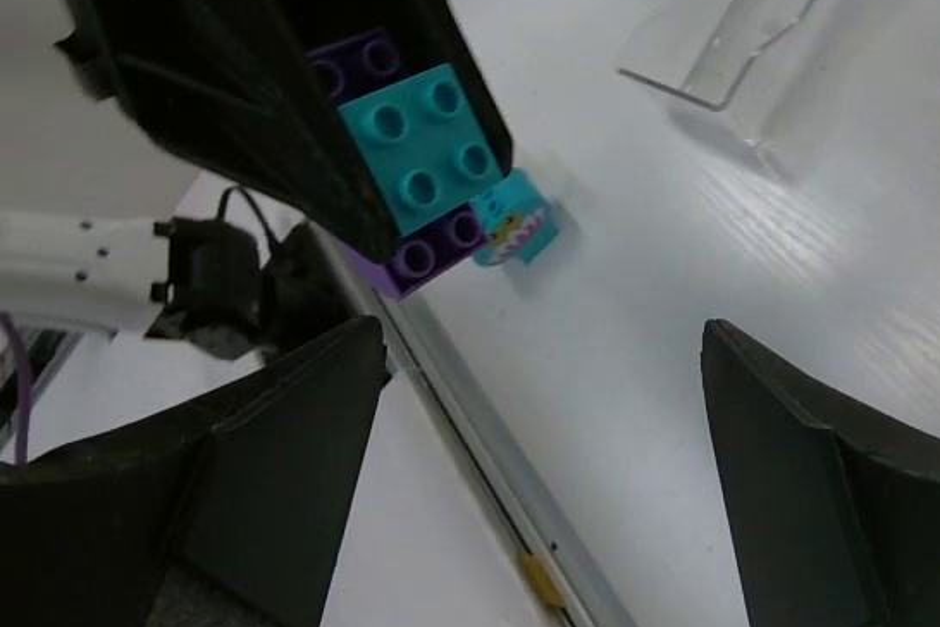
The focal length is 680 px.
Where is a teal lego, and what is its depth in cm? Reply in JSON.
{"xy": [419, 136], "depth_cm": 15.8}
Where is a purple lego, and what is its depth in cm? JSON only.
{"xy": [453, 236], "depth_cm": 17.2}
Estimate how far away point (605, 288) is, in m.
0.435
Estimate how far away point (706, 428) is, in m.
0.375
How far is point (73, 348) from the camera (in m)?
0.815
